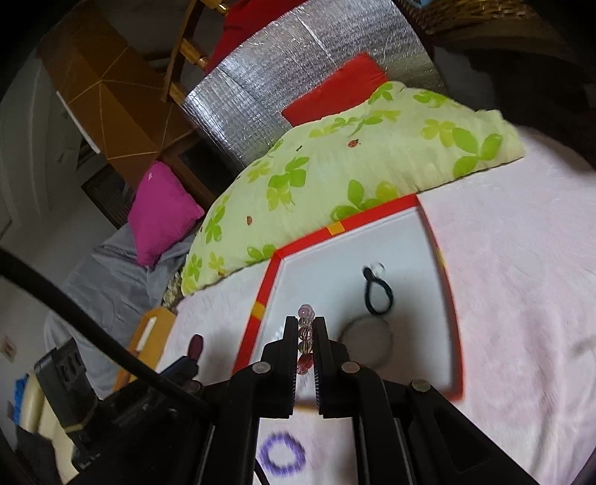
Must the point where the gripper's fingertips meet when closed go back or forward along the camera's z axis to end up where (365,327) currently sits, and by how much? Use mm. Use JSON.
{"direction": "forward", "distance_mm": 105}

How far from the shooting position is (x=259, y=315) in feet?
1.131

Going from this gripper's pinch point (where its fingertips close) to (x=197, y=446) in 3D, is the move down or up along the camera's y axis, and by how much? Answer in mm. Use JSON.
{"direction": "down", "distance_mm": 17}

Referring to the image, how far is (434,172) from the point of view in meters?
0.287

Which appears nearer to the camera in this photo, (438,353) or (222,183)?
(438,353)

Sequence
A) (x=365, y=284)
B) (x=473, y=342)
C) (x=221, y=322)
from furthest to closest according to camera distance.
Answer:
(x=221, y=322), (x=365, y=284), (x=473, y=342)

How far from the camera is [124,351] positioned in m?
0.044

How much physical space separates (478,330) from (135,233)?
1166mm

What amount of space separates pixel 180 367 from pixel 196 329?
1.116 ft

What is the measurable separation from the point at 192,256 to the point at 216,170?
0.575 metres

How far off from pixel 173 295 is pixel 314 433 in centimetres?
65.3

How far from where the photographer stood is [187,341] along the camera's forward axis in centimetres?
47.1

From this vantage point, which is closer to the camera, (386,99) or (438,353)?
(438,353)

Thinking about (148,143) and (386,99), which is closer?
(386,99)

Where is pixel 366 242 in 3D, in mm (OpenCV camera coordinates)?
(93, -29, 319)

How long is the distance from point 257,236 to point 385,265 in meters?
0.265

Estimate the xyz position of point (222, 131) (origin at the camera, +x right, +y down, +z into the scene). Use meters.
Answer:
(-0.361, -0.601, 0.880)

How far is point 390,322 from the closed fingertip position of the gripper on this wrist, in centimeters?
13.0

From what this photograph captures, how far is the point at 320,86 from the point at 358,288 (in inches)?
29.72

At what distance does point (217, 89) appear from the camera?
0.717 meters

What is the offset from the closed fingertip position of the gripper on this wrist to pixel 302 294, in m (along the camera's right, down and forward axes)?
(-0.001, 0.009, 0.204)

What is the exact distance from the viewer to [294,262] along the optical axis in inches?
15.86

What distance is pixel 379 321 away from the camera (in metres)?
0.228

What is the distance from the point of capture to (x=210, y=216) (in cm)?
57.6

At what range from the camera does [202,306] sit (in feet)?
1.789

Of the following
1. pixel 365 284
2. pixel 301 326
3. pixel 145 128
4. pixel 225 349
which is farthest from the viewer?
pixel 145 128

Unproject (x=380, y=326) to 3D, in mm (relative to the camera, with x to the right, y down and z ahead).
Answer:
(82, 66, 224)
